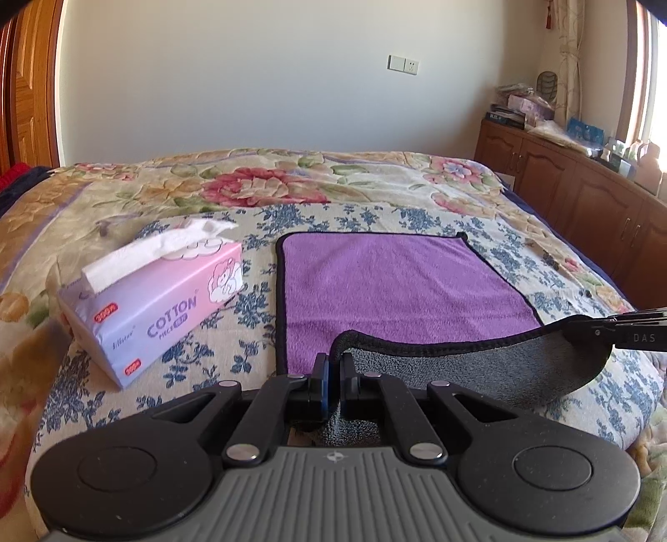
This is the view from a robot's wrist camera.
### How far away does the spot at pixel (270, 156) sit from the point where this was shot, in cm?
Around 77.9 cm.

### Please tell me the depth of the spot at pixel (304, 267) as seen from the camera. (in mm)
Roughly 342 mm from the viewpoint.

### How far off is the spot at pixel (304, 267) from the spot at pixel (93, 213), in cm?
Around 45.9 cm, point to point.

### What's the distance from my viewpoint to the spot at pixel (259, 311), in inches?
Close to 11.0 in.

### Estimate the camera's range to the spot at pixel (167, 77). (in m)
Roughly 1.114 m.

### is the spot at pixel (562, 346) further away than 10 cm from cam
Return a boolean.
true

